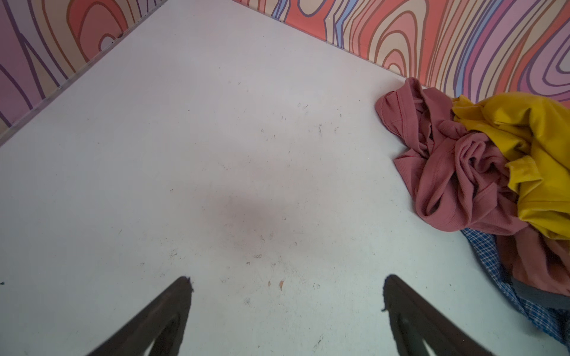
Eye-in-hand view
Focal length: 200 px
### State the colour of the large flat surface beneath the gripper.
The flat surface is white.

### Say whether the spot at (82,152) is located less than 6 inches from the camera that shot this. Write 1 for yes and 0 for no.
0

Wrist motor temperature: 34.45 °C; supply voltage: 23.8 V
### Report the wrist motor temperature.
The wrist motor temperature is 34.45 °C.

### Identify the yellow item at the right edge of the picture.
A piece of cloth

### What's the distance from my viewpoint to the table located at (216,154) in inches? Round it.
10

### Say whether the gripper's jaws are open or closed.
Open, holding nothing

